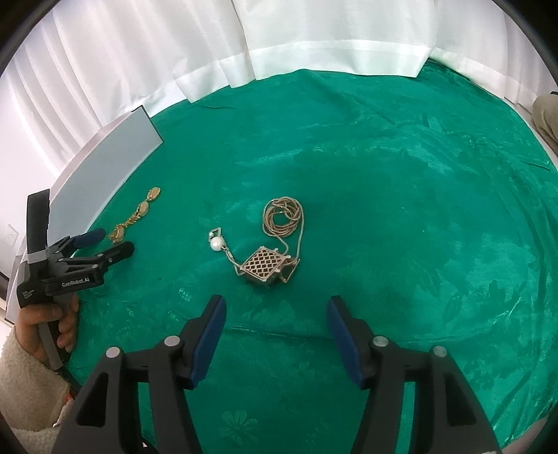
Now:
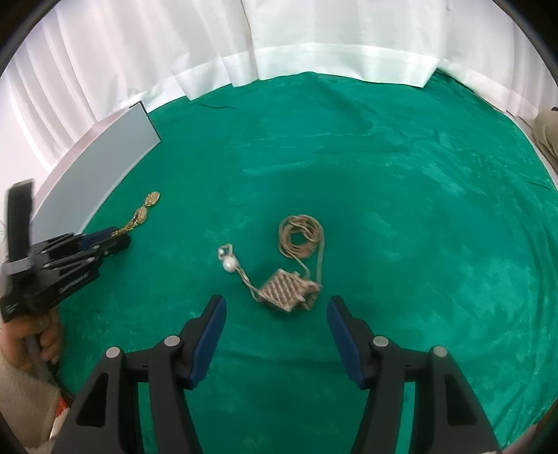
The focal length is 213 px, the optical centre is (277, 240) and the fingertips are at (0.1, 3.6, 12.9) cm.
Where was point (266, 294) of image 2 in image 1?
[246, 268]
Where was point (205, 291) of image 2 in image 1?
[196, 270]
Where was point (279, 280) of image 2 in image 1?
[259, 256]
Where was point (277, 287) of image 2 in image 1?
[257, 261]
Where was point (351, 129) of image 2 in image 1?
[340, 119]
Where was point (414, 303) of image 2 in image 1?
[397, 278]
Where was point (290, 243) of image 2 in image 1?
[272, 223]
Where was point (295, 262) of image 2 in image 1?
[276, 240]
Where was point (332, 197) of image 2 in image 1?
[316, 180]
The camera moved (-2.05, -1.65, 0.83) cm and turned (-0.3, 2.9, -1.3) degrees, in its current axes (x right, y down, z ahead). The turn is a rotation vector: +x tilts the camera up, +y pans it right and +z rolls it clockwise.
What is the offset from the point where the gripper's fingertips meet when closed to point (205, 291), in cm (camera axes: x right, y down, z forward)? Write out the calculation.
Match in image 1: (196, 270)
Lens distortion: small
With the camera's turn undone = (196, 270) rotated by (0.3, -2.9, 1.3) degrees = (183, 267)
Shift in y = 267 - 291 = -24 px
Pixels from centre = 267 - 240 = 27 px
Depth = (focal length * move down - pixels from centre * move ahead) / shift = (213 * (-1.65) - 27 * 0.83) / (-24) = (-351.45 - 22.41) / (-24) = -373.86 / (-24) = 15.6 cm
Right of the camera ≈ -5.6 cm
Down from the camera ≈ 4.0 cm
Offset = (right, down, depth) - fingertips = (-5.6, 4.0, 15.6) - (0.1, 3.6, 12.9) = (-5.7, 0.4, 2.7) cm
If I closed now, would that point be between the fingertips? no
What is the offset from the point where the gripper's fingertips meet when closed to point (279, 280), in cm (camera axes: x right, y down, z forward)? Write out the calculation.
Match in image 1: (259, 256)
Lens distortion: small
With the camera's turn undone = (259, 256) rotated by (0.3, -2.9, 1.3) degrees = (248, 254)
Shift in x = 248 - 279 = -31 px
Pixels from centre = 248 - 277 = -29 px
Depth = (focal length * move right - pixels from centre * move ahead) / shift = (213 * (-2.05) - (-29) * 0.83) / (-31) = (-436.65 - (-24.07)) / (-31) = -412.58 / (-31) = 13.3 cm
Right of the camera = (x - centre x) * depth / focal length = (279 - 277) * 13.3 / 213 = 0.1 cm
Down from the camera = (y - centre y) * depth / focal length = (280 - 240) * 13.3 / 213 = 2.5 cm
Offset = (right, down, depth) - fingertips = (0.1, 2.5, 13.3) - (0.1, 3.6, 12.9) = (0.0, -1.1, 0.4) cm
If I closed now, would that point be between the fingertips? maybe
